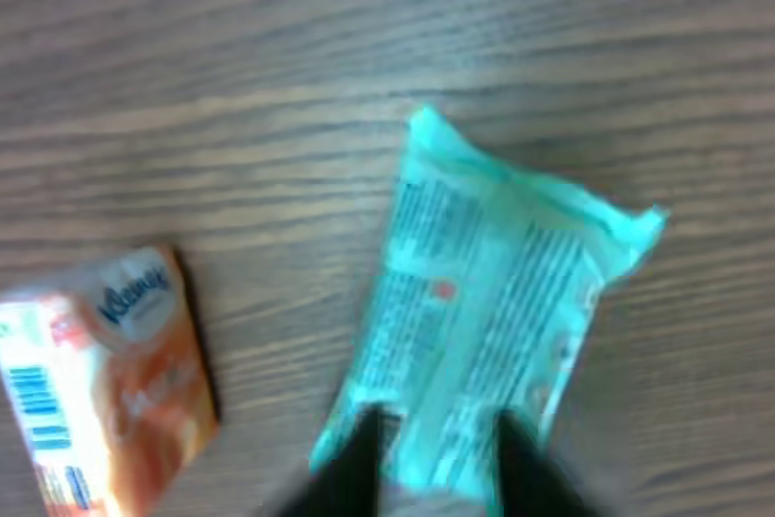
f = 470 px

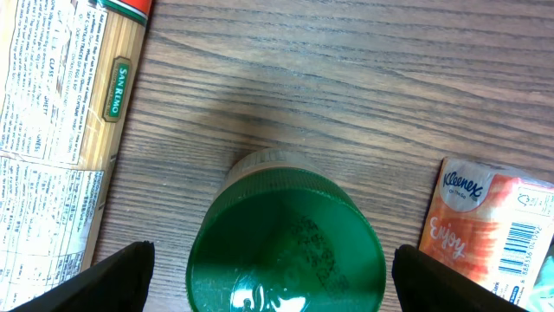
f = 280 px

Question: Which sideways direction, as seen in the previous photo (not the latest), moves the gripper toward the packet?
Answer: left

